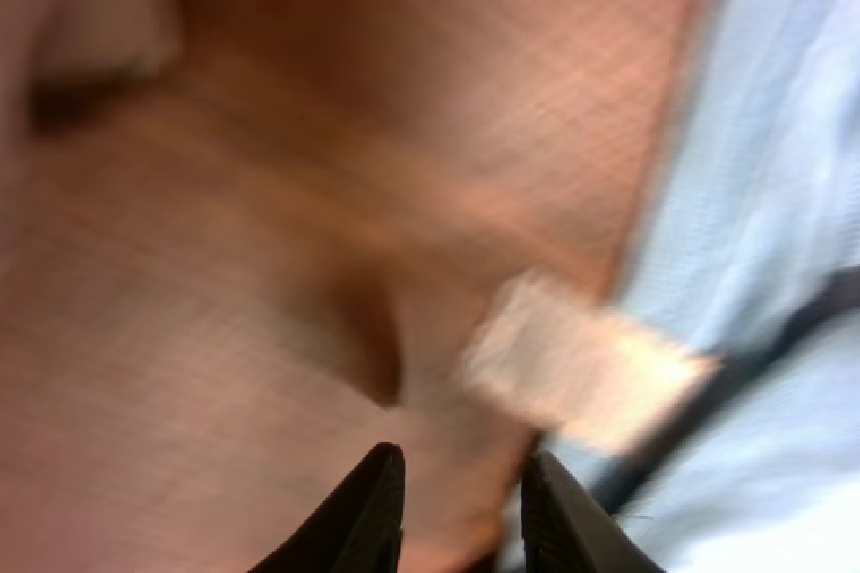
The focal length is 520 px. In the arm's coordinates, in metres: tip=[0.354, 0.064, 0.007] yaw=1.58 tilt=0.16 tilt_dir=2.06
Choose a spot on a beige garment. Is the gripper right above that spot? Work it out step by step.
Beige garment: pixel (569, 365)
Spot straight below the gripper: (451, 417)
Gap right in the picture ≈ 0.025 m
Gap up in the picture ≈ 0.012 m
Picture right, in the arm's axes = (cos(yaw), sin(yaw)) = (cos(1.58), sin(1.58)) = (-0.009, 1.000)
Picture up, in the arm's axes = (-sin(yaw), cos(yaw)) = (-1.000, -0.009)
Move = gap right × picture right + gap up × picture up = 0.025 × (-0.009, 1.000) + 0.012 × (-1.000, -0.009) = (-0.012, 0.025) m
Target = tip + move = (0.354, 0.064) + (-0.012, 0.025) = (0.342, 0.089) m
Length of the move = √((-0.012)² + 0.025²) = 0.028 m
Lined up (within 0.02 m)? 0.028 ≥ 0.02, so no
